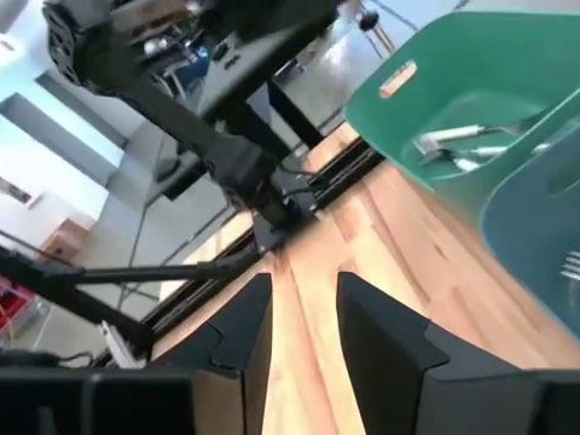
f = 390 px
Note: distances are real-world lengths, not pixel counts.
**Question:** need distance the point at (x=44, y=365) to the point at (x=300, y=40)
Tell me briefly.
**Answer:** Straight-line distance, the point at (x=44, y=365) to the point at (x=300, y=40): 881mm.

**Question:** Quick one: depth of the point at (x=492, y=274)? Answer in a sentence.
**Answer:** The camera is separated from the point at (x=492, y=274) by 384mm.

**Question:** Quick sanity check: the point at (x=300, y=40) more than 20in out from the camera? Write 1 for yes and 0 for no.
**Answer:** 1

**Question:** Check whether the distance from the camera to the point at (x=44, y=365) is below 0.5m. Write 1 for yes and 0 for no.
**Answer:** 0

